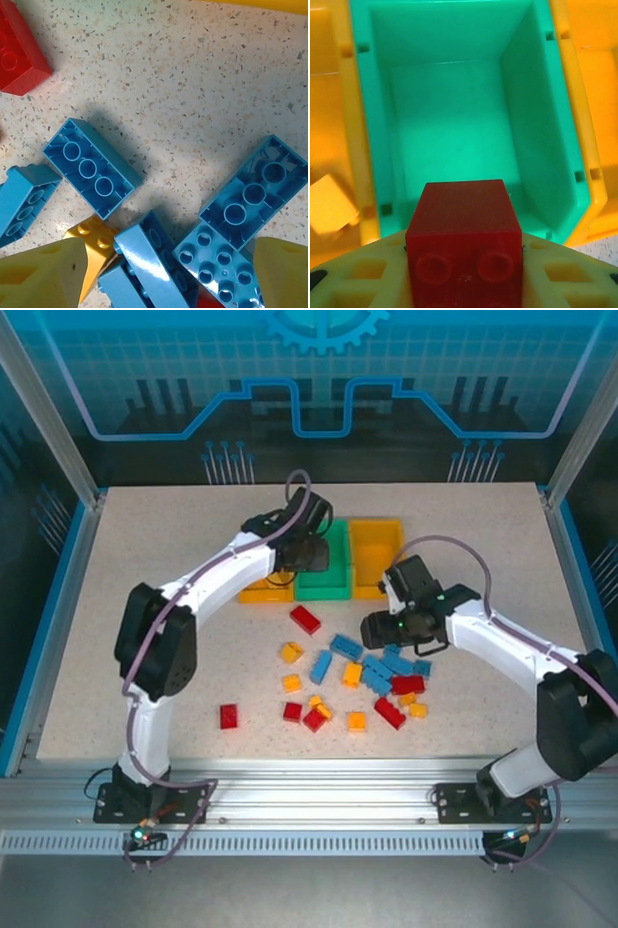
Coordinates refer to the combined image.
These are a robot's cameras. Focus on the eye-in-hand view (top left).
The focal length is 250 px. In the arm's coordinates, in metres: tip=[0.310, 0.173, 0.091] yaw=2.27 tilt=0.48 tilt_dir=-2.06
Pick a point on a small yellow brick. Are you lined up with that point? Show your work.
Small yellow brick: pixel (97, 241)
Where the gripper would land: (191, 204)
Gap right in the picture ≈ -0.058 m
Gap up in the picture ≈ -0.021 m
Picture right, in the arm's axes = (cos(yaw), sin(yaw)) = (cos(2.27), sin(2.27)) = (-0.644, 0.765)
Picture up, in the arm's axes = (-sin(yaw), cos(yaw)) = (-0.765, -0.644)
Move = gap right × picture right + gap up × picture up = -0.058 × (-0.644, 0.765) + (-0.021) × (-0.765, -0.644) = (0.053, -0.031) m
New position = tip + move = (0.310, 0.173) + (0.053, -0.031) = (0.363, 0.142) m
Length of the move = √(0.053² + (-0.031)²) = 0.061 m
Lined up (within 0.02 m)? 0.061 ≥ 0.02, so no
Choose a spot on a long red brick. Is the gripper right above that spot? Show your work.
Long red brick: pixel (4, 45)
Where the gripper would land: (191, 204)
Gap right in the picture ≈ -0.125 m
Gap up in the picture ≈ 0.112 m
Picture right, in the arm's axes = (cos(yaw), sin(yaw)) = (cos(2.27), sin(2.27)) = (-0.644, 0.765)
Picture up, in the arm's axes = (-sin(yaw), cos(yaw)) = (-0.765, -0.644)
Move = gap right × picture right + gap up × picture up = -0.125 × (-0.644, 0.765) + 0.112 × (-0.765, -0.644) = (-0.005, -0.168) m
New position = tip + move = (0.310, 0.173) + (-0.005, -0.168) = (0.305, 0.005) m
Length of the move = √((-0.005)² + (-0.168)²) = 0.168 m
Lined up (within 0.02 m)? 0.168 ≥ 0.02, so no
